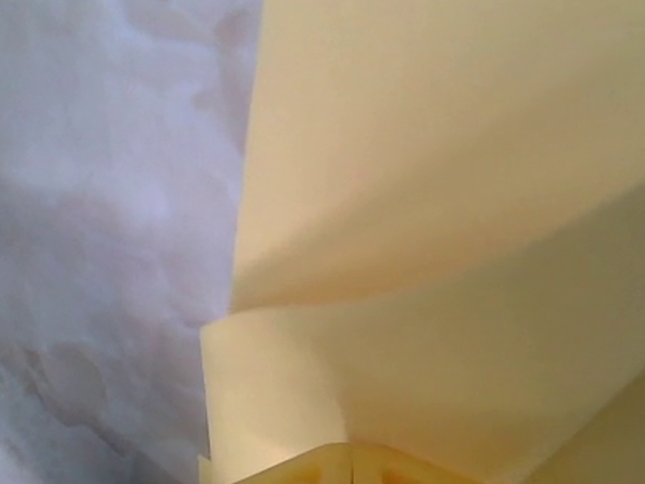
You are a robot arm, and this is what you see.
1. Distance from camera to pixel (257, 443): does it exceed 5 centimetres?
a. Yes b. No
a. Yes
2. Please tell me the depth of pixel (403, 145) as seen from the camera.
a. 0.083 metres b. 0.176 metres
a. 0.083 metres
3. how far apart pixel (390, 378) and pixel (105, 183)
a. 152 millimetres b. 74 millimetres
b. 74 millimetres
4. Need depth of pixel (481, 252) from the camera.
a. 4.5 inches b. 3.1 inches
b. 3.1 inches
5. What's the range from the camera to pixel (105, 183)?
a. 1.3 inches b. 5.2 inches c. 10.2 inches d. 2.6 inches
b. 5.2 inches
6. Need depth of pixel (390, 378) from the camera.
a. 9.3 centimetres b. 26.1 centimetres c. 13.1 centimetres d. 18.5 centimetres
a. 9.3 centimetres
